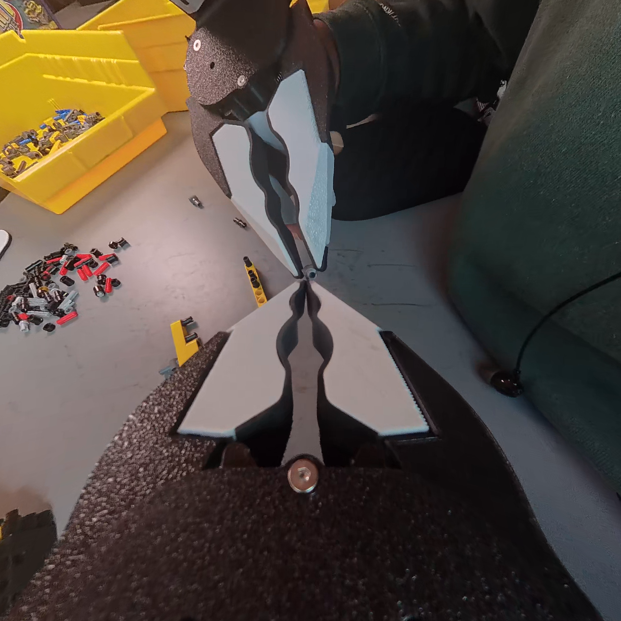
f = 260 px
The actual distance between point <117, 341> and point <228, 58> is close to 212 mm.
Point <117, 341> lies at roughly 214 mm from the camera.
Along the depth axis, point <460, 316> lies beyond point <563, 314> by 61 mm.
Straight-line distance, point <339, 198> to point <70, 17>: 903 mm.
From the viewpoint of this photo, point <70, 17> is 606 mm away.
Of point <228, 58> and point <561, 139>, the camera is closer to point <561, 139>.
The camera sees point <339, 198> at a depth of 235 mm.
